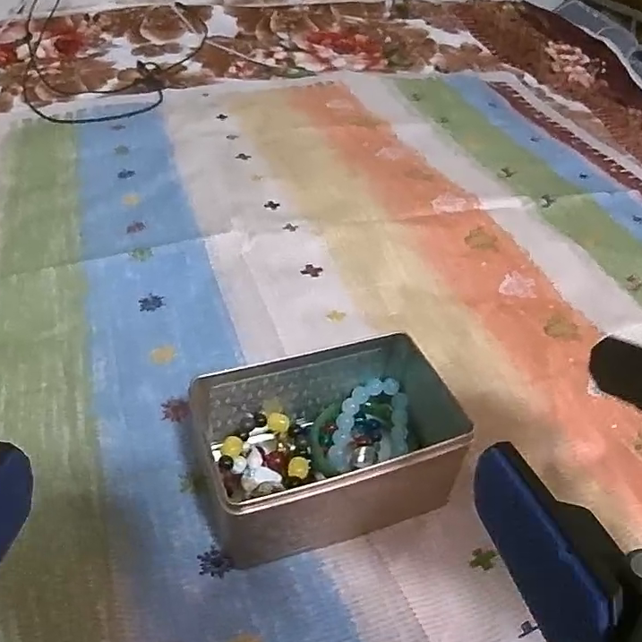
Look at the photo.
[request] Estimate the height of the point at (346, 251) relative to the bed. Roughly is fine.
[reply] ~0 millimeters
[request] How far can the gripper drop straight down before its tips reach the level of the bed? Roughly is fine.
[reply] ~185 millimeters
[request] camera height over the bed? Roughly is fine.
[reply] ~297 millimeters
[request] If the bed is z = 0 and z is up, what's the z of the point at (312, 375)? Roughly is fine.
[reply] ~42 millimeters
